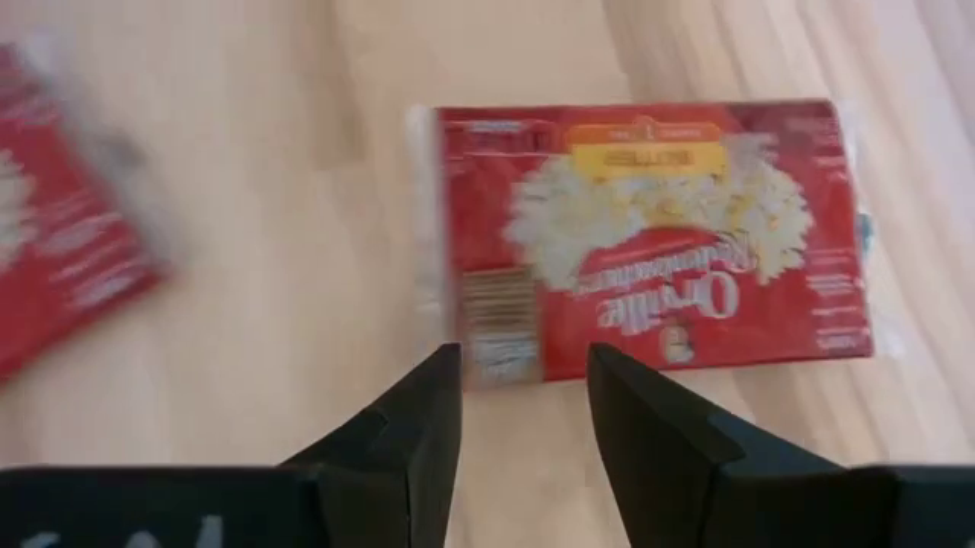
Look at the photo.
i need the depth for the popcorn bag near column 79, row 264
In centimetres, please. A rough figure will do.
17 cm
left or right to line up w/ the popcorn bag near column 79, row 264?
left
